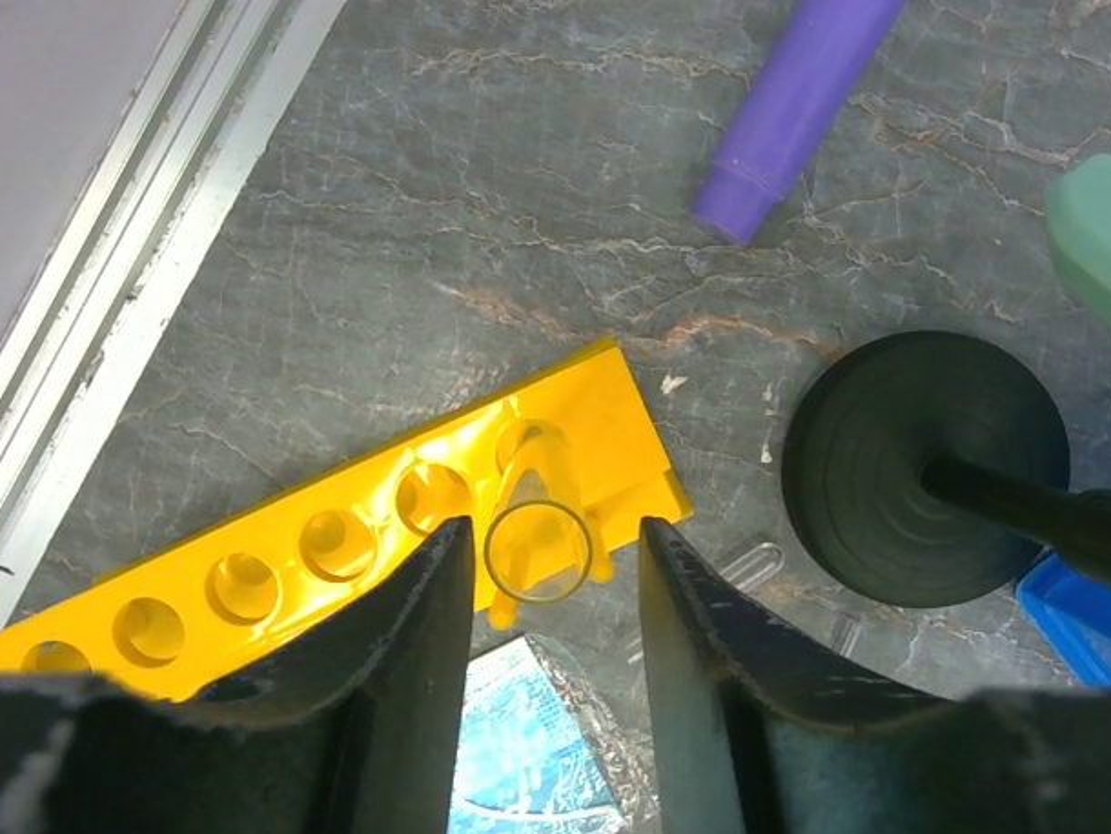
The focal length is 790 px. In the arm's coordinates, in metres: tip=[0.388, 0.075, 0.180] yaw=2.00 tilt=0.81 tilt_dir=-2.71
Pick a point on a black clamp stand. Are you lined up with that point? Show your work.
Black clamp stand: pixel (926, 445)
Going straight down, the gripper lands at: (560, 490)
Gap right in the picture ≈ 0.137 m
Gap up in the picture ≈ 0.004 m
Picture right, in the arm's axes = (cos(yaw), sin(yaw)) = (cos(2.00), sin(2.00)) = (-0.416, 0.909)
Picture up, in the arm's axes = (-sin(yaw), cos(yaw)) = (-0.909, -0.416)
Move = gap right × picture right + gap up × picture up = 0.137 × (-0.416, 0.909) + 0.004 × (-0.909, -0.416) = (-0.061, 0.123) m
Target = tip + move = (0.388, 0.075) + (-0.061, 0.123) = (0.327, 0.198) m
Distance to move = √((-0.061)² + 0.123²) = 0.137 m
Lined up (within 0.02 m)? 0.137 ≥ 0.02, so no
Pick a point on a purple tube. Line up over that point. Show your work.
Purple tube: pixel (829, 40)
Going straight down, the gripper lands at: (560, 490)
Gap right in the picture ≈ 0.095 m
Gap up in the picture ≈ 0.147 m
Picture right, in the arm's axes = (cos(yaw), sin(yaw)) = (cos(2.00), sin(2.00)) = (-0.416, 0.909)
Picture up, in the arm's axes = (-sin(yaw), cos(yaw)) = (-0.909, -0.416)
Move = gap right × picture right + gap up × picture up = 0.095 × (-0.416, 0.909) + 0.147 × (-0.909, -0.416) = (-0.173, 0.025) m
Target = tip + move = (0.388, 0.075) + (-0.173, 0.025) = (0.215, 0.100) m
Distance to move = √((-0.173)² + 0.025²) = 0.175 m
Lined up to begin with (within 0.02 m)? 0.175 ≥ 0.02, so no
